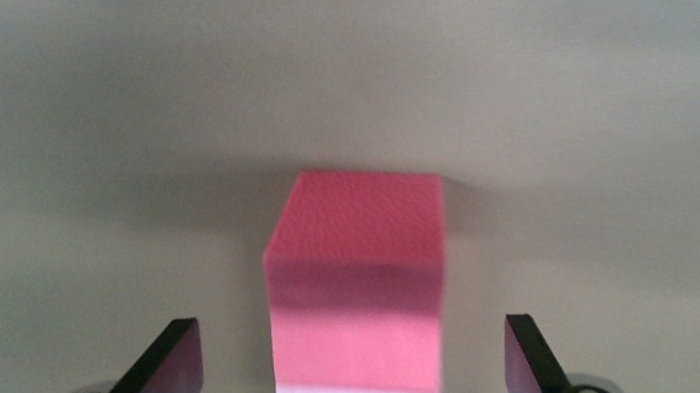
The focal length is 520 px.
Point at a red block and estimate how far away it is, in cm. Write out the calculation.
Location: (356, 241)
Endpoints: (270, 312), (441, 312)
Size in the image = 441 - 270 = 171 px
Physical size ≈ 5.3 cm
Distance = focal length * physical size / size in the image = 520 * 5.3 / 171 = 16.1 cm
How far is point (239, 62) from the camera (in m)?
0.204
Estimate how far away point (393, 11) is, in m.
0.193
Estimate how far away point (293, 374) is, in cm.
16.9
